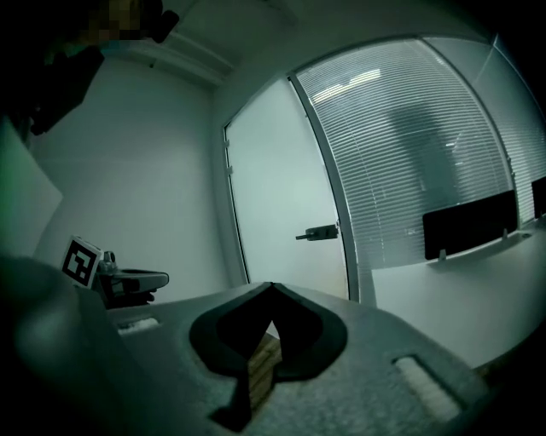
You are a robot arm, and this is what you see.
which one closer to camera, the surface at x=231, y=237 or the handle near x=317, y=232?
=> the handle near x=317, y=232
